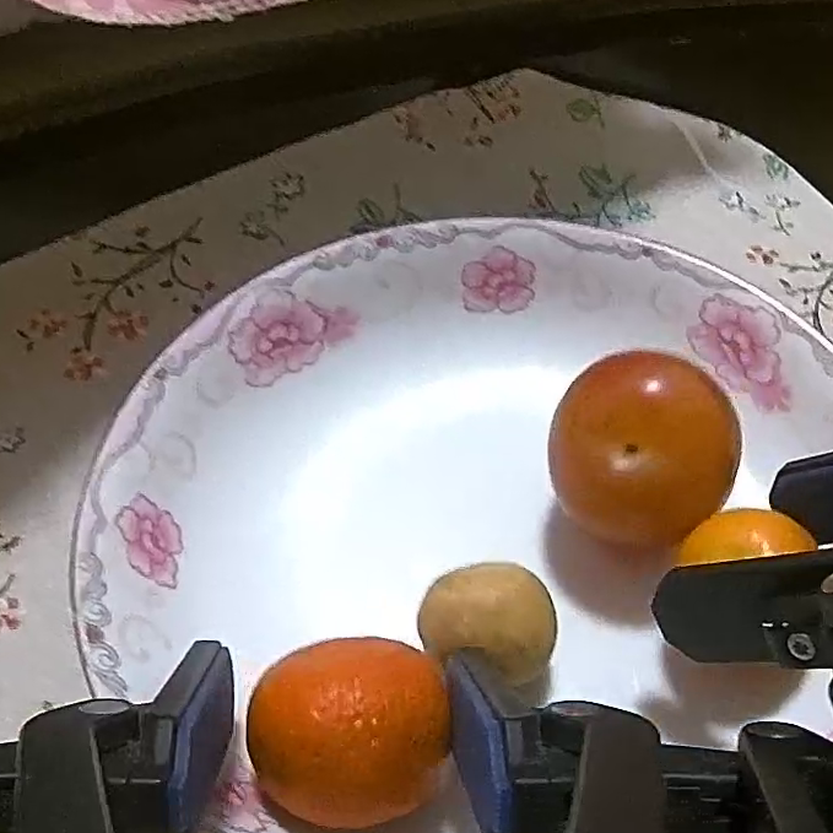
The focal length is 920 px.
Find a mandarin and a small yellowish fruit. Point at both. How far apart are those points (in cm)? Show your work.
Mandarin: at (347, 728), depth ≈ 13.8 cm
Small yellowish fruit: at (488, 617), depth ≈ 16.5 cm
Difference across the image ≈ 2.9 cm
Depth difference = 16.5 - 13.8 = 2.7 cm
Total distance = sqrt(difference across the image^2 + depth difference^2) = sqrt(2.9^2 + 2.7^2) = 4.0 cm
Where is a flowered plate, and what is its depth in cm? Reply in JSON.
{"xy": [152, 411], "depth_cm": 19.9}
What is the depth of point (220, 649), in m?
0.14
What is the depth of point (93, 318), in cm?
25.6
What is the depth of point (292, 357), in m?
0.22
